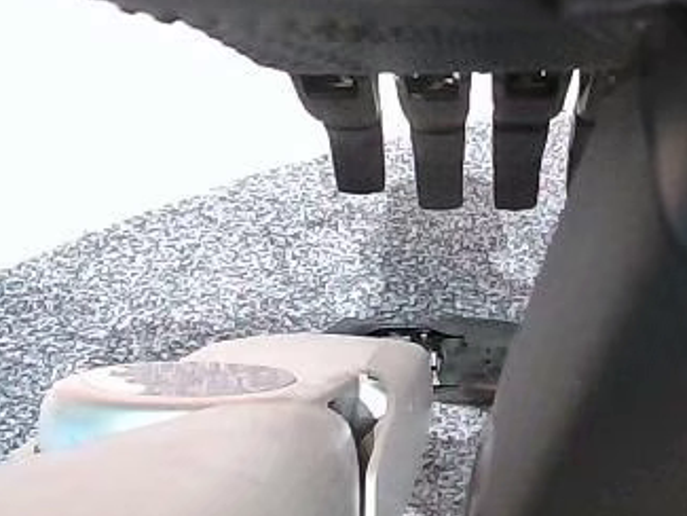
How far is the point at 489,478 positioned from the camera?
0.260 ft

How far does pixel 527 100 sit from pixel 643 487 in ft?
0.366

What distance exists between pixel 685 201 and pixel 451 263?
45.2 centimetres

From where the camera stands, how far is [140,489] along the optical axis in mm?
131

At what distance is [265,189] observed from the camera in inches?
20.10

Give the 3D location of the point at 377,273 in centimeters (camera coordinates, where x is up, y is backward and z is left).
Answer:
(-1.2, -49.6, -2.7)

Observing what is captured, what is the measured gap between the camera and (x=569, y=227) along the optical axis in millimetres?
61

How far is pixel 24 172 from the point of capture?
52.2 cm

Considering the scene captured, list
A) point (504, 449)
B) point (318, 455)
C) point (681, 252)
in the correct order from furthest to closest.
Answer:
point (318, 455) > point (504, 449) > point (681, 252)

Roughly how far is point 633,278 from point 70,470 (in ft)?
0.400

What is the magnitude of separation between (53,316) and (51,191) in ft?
0.303

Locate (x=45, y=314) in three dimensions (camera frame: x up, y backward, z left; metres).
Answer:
(-0.039, -0.505, 0.207)

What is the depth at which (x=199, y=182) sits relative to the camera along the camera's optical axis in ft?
1.691

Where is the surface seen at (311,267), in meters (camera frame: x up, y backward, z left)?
(-0.007, -0.499, 0.022)

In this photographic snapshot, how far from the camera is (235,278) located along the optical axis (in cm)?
50.1

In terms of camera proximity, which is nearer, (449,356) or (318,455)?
(318,455)

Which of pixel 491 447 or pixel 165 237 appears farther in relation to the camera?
pixel 165 237

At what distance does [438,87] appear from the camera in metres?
0.158

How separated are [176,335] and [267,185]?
129 mm

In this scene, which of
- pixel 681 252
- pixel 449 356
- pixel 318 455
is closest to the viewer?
pixel 681 252

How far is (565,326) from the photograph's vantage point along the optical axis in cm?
6.0

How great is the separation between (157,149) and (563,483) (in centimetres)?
49.6

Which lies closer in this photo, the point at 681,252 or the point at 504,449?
the point at 681,252
